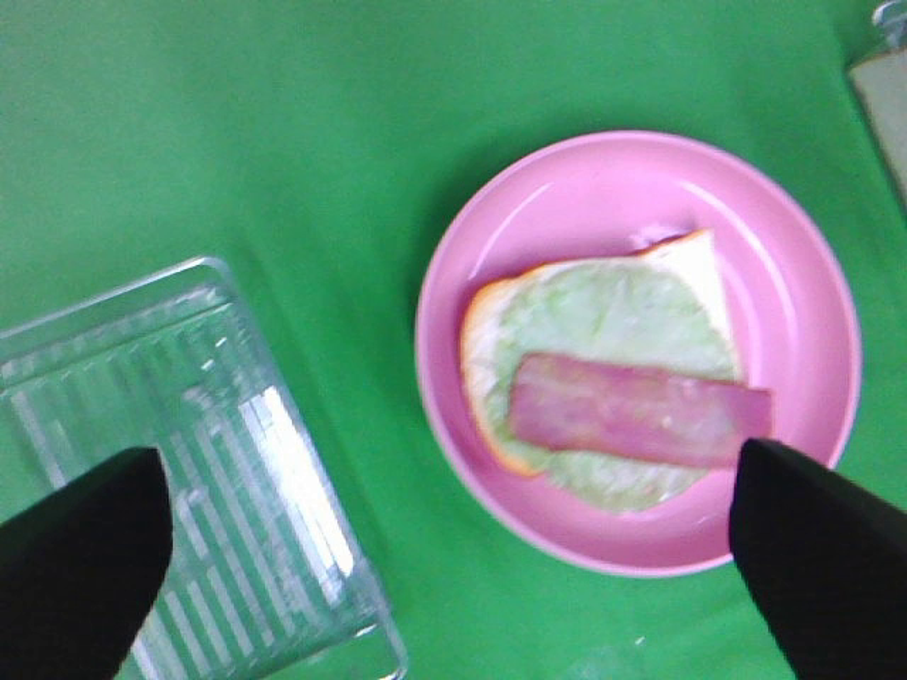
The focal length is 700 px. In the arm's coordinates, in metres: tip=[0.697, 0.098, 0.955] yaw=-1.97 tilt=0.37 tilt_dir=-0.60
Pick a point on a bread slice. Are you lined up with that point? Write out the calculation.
Bread slice: at (685, 258)
Going straight down, the gripper lands at: (404, 372)
Offset right in the image ≈ 0.132 m
Offset up in the image ≈ 0.058 m
Image right, in the arm's axes = (cos(yaw), sin(yaw)) = (cos(-1.97), sin(-1.97)) = (-0.389, -0.921)
Image up, in the arm's axes = (-sin(yaw), cos(yaw)) = (0.921, -0.389)
Move = offset right · image right + offset up · image up = 0.132 · (-0.389, -0.921) + 0.058 · (0.921, -0.389) = (0.002, -0.144) m
New position = tip + move = (0.697, 0.098) + (0.002, -0.144) = (0.699, -0.046) m
Distance to move = √(0.002² + (-0.144)²) = 0.144 m
Lined up (within 0.02 m)? 0.144 ≥ 0.02, so no
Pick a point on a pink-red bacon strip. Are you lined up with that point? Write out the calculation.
Pink-red bacon strip: at (649, 414)
Going straight down, the gripper lands at: (404, 372)
Offset right in the image ≈ 0.113 m
Offset up in the image ≈ -0.015 m
Image right, in the arm's axes = (cos(yaw), sin(yaw)) = (cos(-1.97), sin(-1.97)) = (-0.389, -0.921)
Image up, in the arm's axes = (-sin(yaw), cos(yaw)) = (0.921, -0.389)
Move = offset right · image right + offset up · image up = 0.113 · (-0.389, -0.921) + (-0.015) · (0.921, -0.389) = (-0.058, -0.098) m
New position = tip + move = (0.697, 0.098) + (-0.058, -0.098) = (0.639, 0.000) m
Distance to move = √((-0.058)² + (-0.098)²) = 0.114 m
Lined up (within 0.02 m)? 0.114 ≥ 0.02, so no
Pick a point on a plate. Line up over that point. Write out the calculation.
Plate: at (600, 194)
Going straight down, the gripper lands at: (404, 372)
Offset right in the image ≈ 0.095 m
Offset up in the image ≈ 0.090 m
Image right, in the arm's axes = (cos(yaw), sin(yaw)) = (cos(-1.97), sin(-1.97)) = (-0.389, -0.921)
Image up, in the arm's axes = (-sin(yaw), cos(yaw)) = (0.921, -0.389)
Move = offset right · image right + offset up · image up = 0.095 · (-0.389, -0.921) + 0.090 · (0.921, -0.389) = (0.046, -0.123) m
New position = tip + move = (0.697, 0.098) + (0.046, -0.123) = (0.743, -0.025) m
Distance to move = √(0.046² + (-0.123)²) = 0.131 m
Lined up to begin with (within 0.02 m)? 0.131 ≥ 0.02, so no
